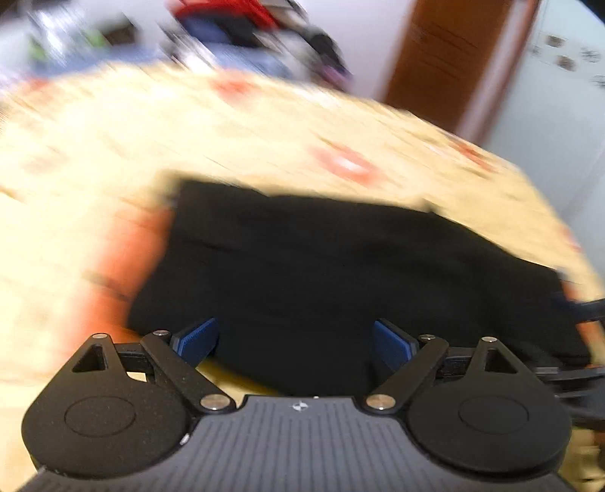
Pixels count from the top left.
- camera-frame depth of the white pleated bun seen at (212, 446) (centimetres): White pleated bun not visible
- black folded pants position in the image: (340, 273)
